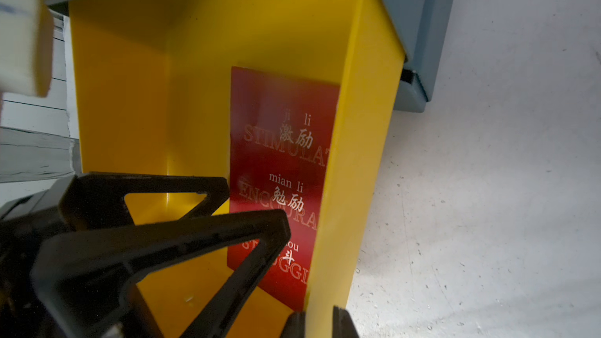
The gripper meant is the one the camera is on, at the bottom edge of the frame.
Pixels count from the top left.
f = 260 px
Prompt: vertical gripper-frame offset to the red postcard at <283, 110> (centimeters)? No need to be exact. Reply in plain English.
Response: It's 5 centimeters up.

Prompt: Give the lateral move that would center the gripper on the red postcard at <283, 110>. Use centimeters. No need to be exact. Reply in plain English.
Response: 2 centimeters left, approximately.

Prompt: In the approach direction, what's the distance between the fingertips and the red postcard at <283, 110> (centimeters)? No need to be exact. Reply in plain English.
Response: The red postcard at <283, 110> is 9 centimeters ahead.

Prompt: What would it take, sideways and vertically, for the arm to point at the pulled-out yellow plastic drawer at <294, 17> (centimeters)? No need to be exact. Reply in plain English.
Response: Just 1 centimeter left and 10 centimeters up.

